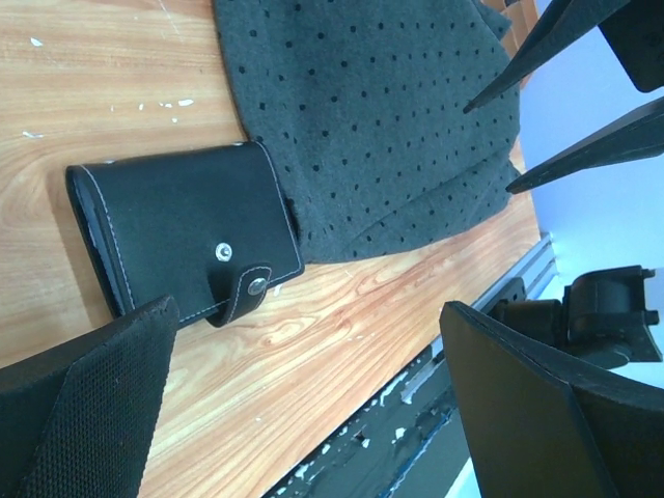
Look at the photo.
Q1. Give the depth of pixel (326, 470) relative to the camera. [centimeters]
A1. 27.6 centimeters

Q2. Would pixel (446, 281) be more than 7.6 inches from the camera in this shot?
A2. yes

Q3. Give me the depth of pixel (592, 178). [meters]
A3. 0.711 meters

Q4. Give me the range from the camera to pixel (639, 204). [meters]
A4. 0.687 meters

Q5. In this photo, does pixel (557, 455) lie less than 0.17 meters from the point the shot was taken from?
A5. yes

